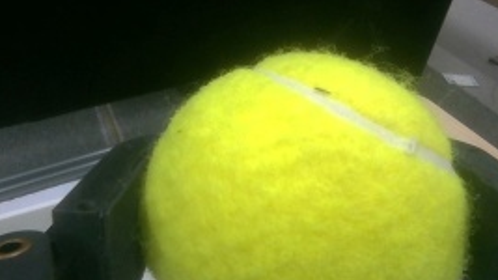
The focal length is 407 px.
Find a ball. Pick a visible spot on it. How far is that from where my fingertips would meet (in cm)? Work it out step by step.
Where the fingertips would meet: pixel (288, 155), depth ~ 11.2 cm
Ball: pixel (306, 208), depth ~ 6.7 cm
Forward = object depth - fingertip depth = 6.7 - 11.2 = -4.5 cm
Right of the fingertips ~ -0.1 cm
Down from the fingertips ~ 0.6 cm
Distance = sqrt(forward**2 + right**2 + down**2) = sqrt((-4.5)**2 + (-0.1)**2 + 0.6**2) = 4.5 cm
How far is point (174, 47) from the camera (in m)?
1.238
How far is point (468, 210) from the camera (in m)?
0.081
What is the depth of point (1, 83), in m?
1.087
